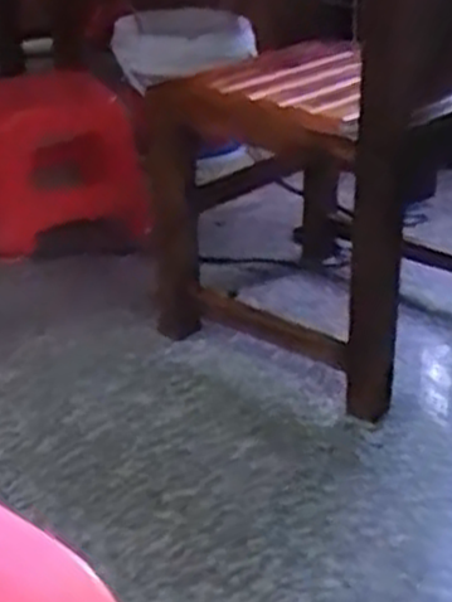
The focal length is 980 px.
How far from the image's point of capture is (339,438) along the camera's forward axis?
1294 mm

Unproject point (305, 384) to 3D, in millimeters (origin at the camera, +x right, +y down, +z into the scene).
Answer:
(113, 119, 1384)

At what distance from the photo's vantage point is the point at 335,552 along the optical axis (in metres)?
1.113

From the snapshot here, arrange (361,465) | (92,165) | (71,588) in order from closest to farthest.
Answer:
1. (71,588)
2. (361,465)
3. (92,165)

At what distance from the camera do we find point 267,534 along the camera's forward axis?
1142 millimetres

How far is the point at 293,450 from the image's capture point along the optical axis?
4.146 ft

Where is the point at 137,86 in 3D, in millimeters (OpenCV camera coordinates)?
(-184, -451, 2073)

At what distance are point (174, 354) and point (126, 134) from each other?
647mm

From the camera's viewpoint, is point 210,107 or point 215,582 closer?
point 215,582

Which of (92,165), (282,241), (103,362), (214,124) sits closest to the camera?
(214,124)

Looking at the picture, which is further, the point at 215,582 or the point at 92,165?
the point at 92,165

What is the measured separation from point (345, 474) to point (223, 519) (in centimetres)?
17.0

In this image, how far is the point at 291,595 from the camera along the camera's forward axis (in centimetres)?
104.8

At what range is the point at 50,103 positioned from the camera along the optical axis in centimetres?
208.3

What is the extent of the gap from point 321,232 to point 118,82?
0.685 meters

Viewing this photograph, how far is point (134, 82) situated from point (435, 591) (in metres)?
1.346

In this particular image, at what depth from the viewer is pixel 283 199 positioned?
1.925 m

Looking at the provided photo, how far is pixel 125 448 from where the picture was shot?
1.320 metres

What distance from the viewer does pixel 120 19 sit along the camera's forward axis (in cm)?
213.2

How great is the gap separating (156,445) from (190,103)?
1.617ft

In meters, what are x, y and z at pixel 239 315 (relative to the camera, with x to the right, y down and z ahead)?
(0.021, 0.022, 1.471)

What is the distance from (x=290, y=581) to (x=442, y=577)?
0.167 m

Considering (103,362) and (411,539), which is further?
(103,362)
